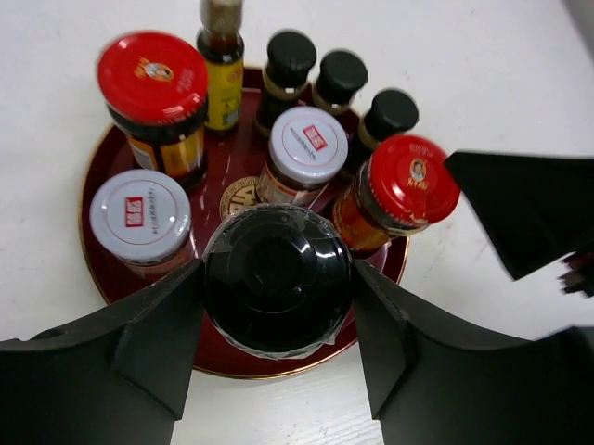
distance the black-lidded jar @ x=277, y=273 and the slim yellow bottle @ x=223, y=88
A rough figure will do. Reply in plain English. -> Straight-line distance, the black-lidded jar @ x=277, y=273 to the slim yellow bottle @ x=223, y=88: 23 cm.
Which is closer: pixel x=420, y=355, the slim yellow bottle @ x=223, y=88? Reply in plain English. -> Between pixel x=420, y=355 and the slim yellow bottle @ x=223, y=88, the one closer to the camera is pixel x=420, y=355.
Estimate the distance between the camera and the round red tray @ x=239, y=139. A rough figure will do. Reply in plain English. -> Measured from the camera, the round red tray @ x=239, y=139 is 37 cm away.
